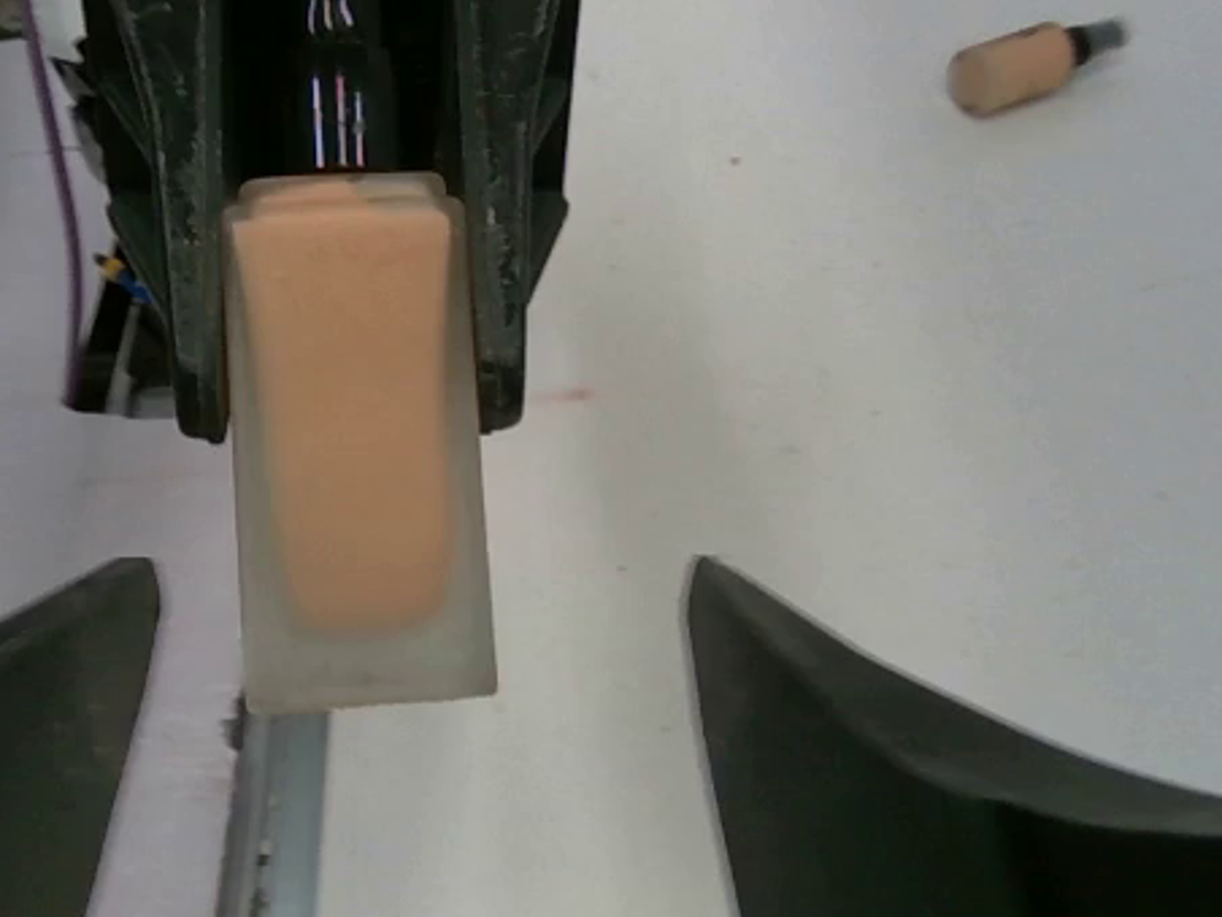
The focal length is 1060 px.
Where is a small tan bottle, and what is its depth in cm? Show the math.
Position in the image: (1012, 68)
Opposite edges: (950, 91), (1125, 33)
Span in the image = √((1125 - 950)² + (91 - 33)²) = 184 px
Real span ≈ 10.2 cm
Depth = focal length · real span / span in the image = 1060 · 10.2 / 184 = 58.8 cm
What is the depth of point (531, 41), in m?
0.148
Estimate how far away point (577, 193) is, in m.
0.596
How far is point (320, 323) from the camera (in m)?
0.134
